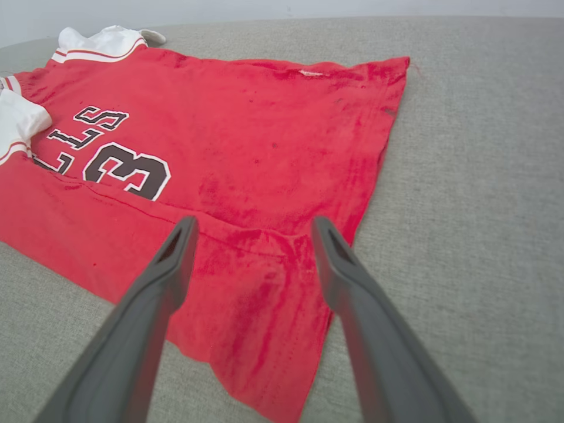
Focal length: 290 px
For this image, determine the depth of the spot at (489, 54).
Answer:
25.7 cm, roughly.
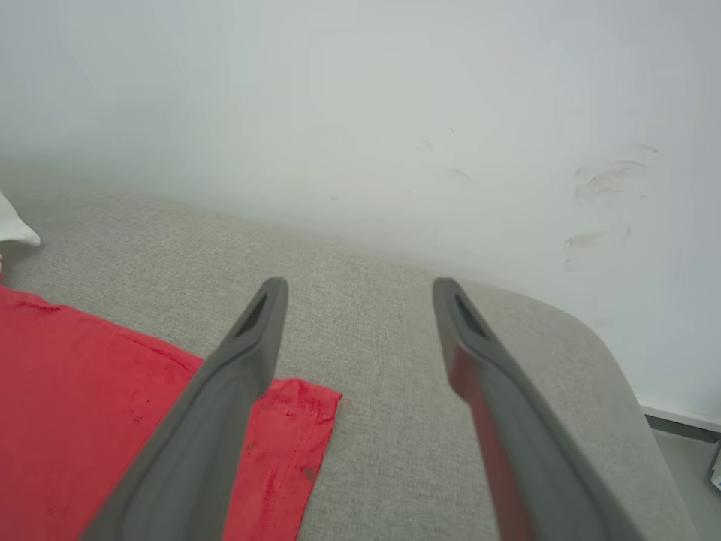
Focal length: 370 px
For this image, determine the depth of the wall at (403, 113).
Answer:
46.6 cm, roughly.
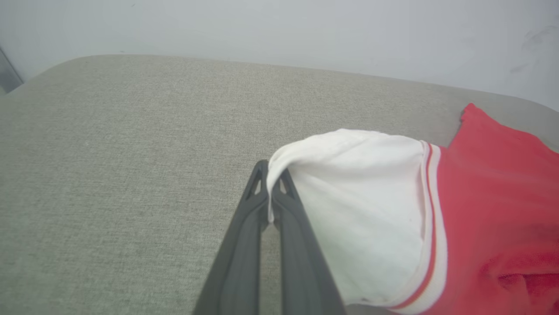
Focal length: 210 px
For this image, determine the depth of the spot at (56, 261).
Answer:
13.8 cm, roughly.
